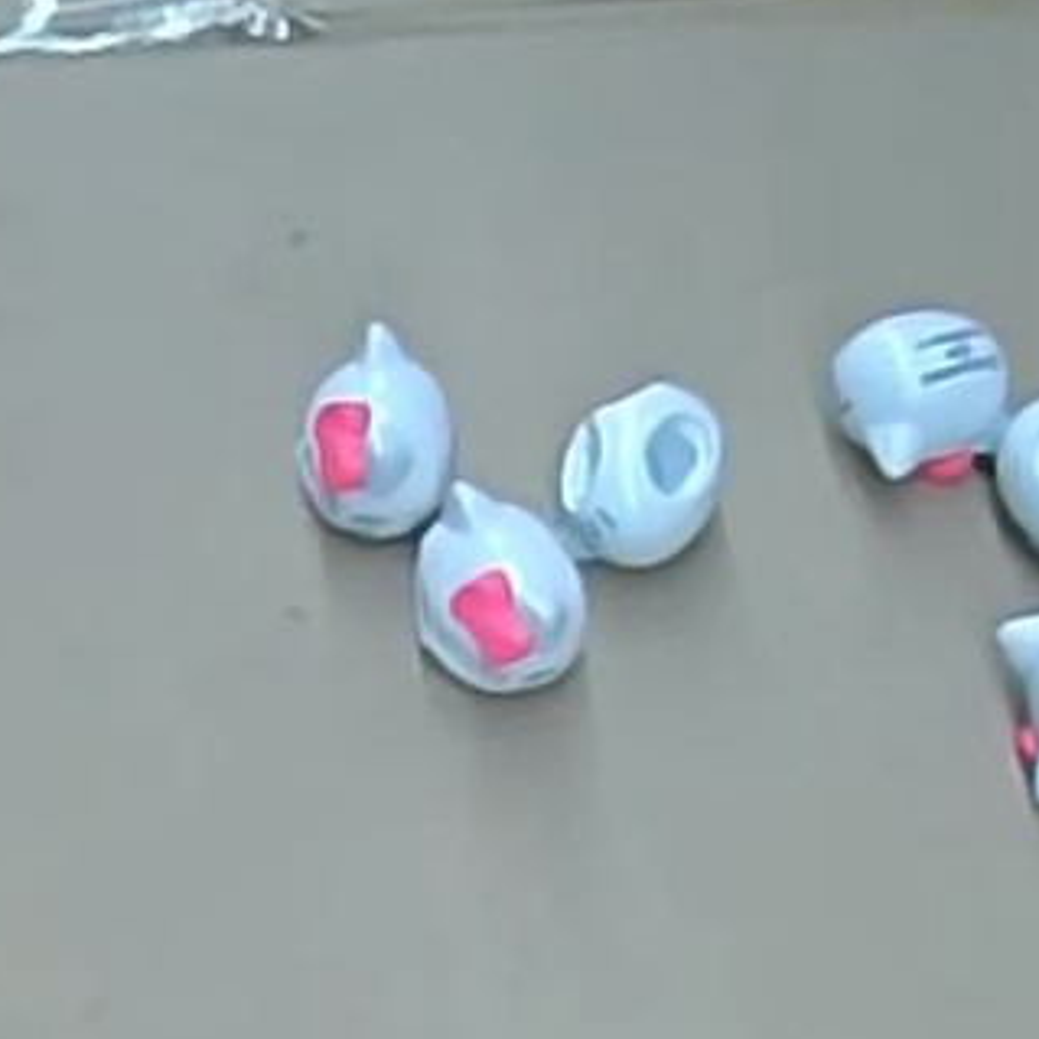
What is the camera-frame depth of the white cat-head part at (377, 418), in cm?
32.5
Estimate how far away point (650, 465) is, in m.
0.311
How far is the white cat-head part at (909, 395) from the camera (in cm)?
33.4
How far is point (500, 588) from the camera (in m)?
0.304
